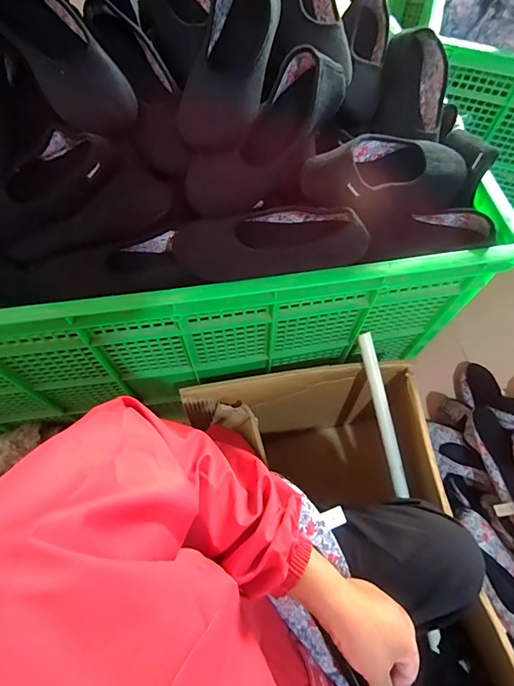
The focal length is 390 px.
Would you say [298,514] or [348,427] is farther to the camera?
[348,427]

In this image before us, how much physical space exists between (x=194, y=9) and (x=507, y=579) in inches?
42.73

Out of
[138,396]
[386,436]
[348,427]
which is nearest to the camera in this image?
[386,436]

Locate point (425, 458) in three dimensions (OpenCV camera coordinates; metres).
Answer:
(0.292, 0.199, 0.671)

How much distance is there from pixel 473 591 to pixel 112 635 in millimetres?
464

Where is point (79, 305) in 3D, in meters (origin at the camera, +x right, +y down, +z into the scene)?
(-0.223, -0.048, 0.487)

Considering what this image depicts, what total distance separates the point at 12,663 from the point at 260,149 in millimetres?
510

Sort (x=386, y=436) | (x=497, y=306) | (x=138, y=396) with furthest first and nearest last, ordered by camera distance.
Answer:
(x=497, y=306) > (x=138, y=396) > (x=386, y=436)

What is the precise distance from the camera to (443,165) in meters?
0.542

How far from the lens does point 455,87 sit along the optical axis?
2.832 feet

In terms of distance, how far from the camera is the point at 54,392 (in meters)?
0.732

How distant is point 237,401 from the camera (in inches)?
29.18

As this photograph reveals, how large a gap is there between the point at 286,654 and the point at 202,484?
210mm

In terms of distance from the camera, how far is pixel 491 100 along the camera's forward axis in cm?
86.5

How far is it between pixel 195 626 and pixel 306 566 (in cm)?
17.5

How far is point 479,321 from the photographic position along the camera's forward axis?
1.172m

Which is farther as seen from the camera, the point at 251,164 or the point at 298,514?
the point at 251,164

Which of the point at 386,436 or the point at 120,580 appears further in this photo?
the point at 386,436

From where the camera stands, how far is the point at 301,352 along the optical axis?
0.734 meters

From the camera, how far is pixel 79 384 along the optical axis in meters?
0.712

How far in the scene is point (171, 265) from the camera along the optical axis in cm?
50.9

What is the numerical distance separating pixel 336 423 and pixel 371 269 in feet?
1.643

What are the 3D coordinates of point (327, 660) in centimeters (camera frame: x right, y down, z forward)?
(7.9, 35.2, 43.1)
